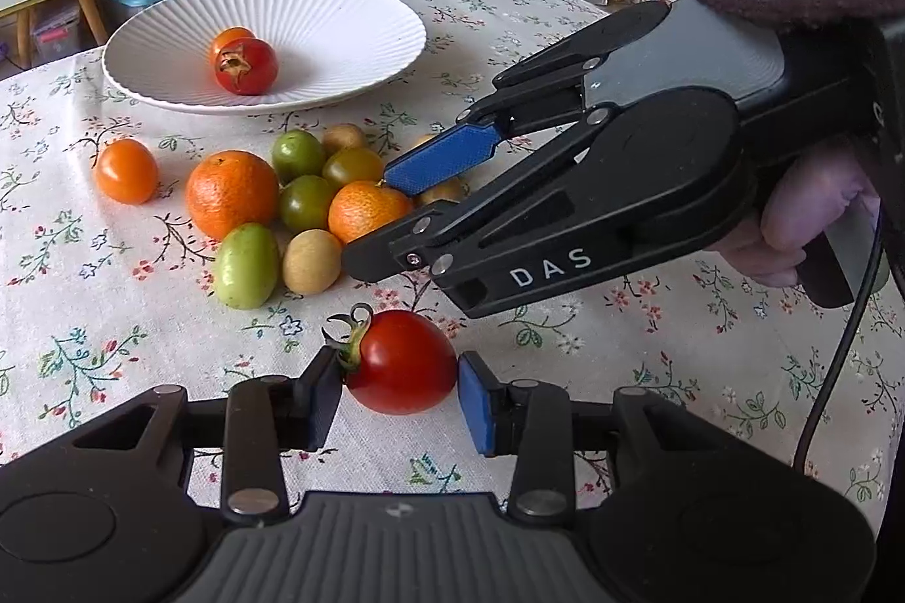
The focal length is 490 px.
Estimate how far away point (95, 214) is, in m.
0.212
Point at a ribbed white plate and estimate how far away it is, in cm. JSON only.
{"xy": [348, 14], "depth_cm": 32.8}
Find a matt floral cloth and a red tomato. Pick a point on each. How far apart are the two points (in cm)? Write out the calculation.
Matt floral cloth: at (20, 257), depth: about 18.8 cm
Red tomato: at (400, 362), depth: about 13.6 cm
Gap in the image plane: about 18.9 cm
Depth gap = 18.8 - 13.6 = 5.2 cm
Straight-line distance = sqrt(gap in the image plane^2 + depth gap^2) = sqrt(18.9^2 + 5.2^2) = 19.6 cm
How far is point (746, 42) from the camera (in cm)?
9.3
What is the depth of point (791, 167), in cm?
10.6
